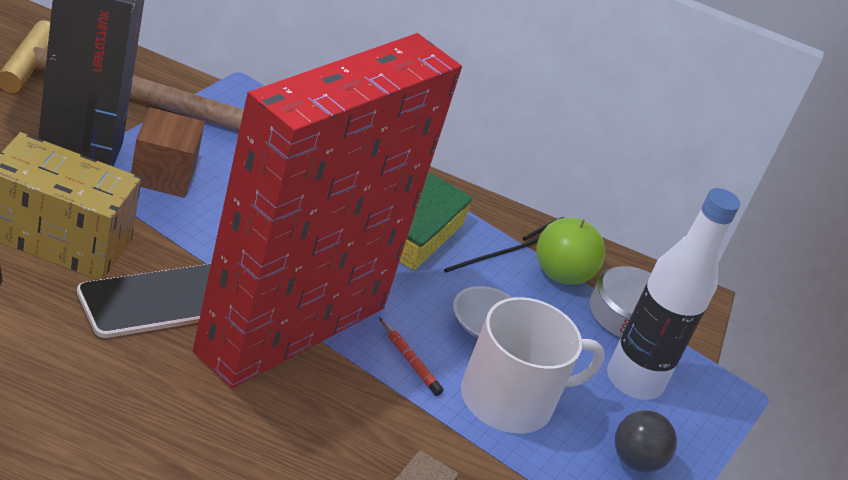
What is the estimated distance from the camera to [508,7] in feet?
6.066

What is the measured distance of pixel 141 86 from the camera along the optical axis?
153.1 cm

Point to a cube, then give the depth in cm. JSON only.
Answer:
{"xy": [167, 151], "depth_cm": 141.1}

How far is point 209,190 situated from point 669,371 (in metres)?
0.498

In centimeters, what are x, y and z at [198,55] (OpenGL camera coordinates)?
(-32.3, 26.4, -204.6)

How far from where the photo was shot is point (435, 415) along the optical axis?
51.30 inches

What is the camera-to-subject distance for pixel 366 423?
1275 millimetres

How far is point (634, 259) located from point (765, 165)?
0.386 meters

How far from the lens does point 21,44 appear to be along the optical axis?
1.536m

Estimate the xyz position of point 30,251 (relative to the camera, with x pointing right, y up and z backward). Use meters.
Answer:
(-0.366, -0.011, -1.328)

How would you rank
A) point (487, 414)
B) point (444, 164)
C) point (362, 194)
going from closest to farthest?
point (362, 194) → point (487, 414) → point (444, 164)

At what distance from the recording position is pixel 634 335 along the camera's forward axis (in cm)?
135.7

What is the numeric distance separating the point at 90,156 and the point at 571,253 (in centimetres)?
49.1

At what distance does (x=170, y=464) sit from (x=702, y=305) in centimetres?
50.2

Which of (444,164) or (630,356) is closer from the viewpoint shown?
(630,356)

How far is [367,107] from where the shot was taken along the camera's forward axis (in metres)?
1.143

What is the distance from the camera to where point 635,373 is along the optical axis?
1372mm

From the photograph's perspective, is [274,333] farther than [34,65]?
No
